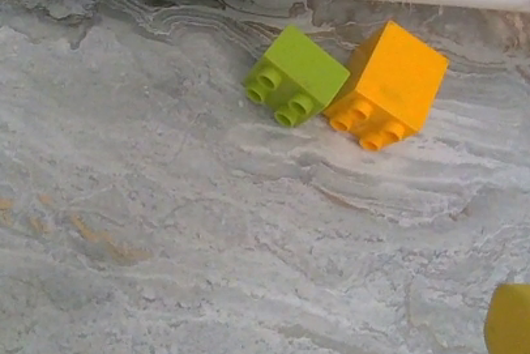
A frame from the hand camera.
Prompt: Filling the blank in 'the lime green brick @ (295, 75) is to the ___ of the orange-yellow brick @ (389, 84)', which word makes it false, left or right? Answer in JSON.
Response: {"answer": "right"}

Prompt: Counting objects from the left edge of the photo, would the lime green brick @ (295, 75) be counted before the orange-yellow brick @ (389, 84)? Answer in JSON.
Response: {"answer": "yes"}

